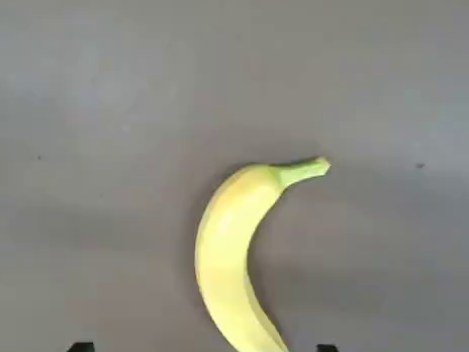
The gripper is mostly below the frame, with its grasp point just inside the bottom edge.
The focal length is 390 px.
Q1. Determine the lateral and vertical displacement of the end effector required to align it with the banana at (243,258) in the gripper's own frame. Give it in cm. Reply in plain English.
A1. Move the gripper 1.7 cm to the right and 0.7 cm up.

Q2. Advance the TCP 7 cm along its approach direction: would it remain short of the banana at (243,258)?
A2. Yes.

